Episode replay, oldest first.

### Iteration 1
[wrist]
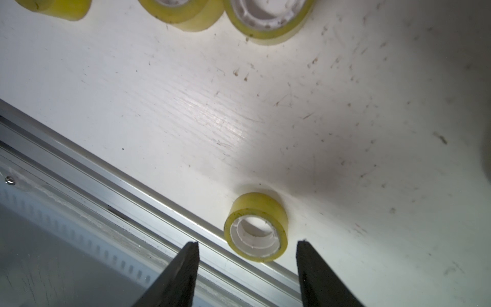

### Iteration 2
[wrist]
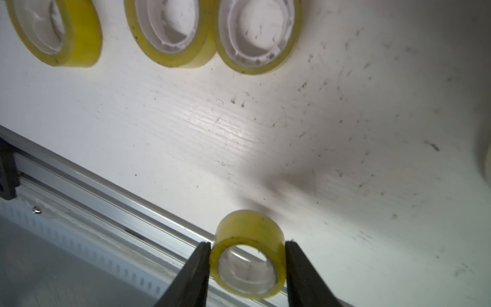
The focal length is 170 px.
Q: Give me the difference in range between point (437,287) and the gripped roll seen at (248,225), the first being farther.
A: 3.7 cm
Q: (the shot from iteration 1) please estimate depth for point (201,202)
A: 14.1 cm
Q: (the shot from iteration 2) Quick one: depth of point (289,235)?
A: 13.7 cm
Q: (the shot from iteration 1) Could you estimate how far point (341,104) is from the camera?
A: 9.5 cm
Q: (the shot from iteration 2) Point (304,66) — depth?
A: 9.5 cm
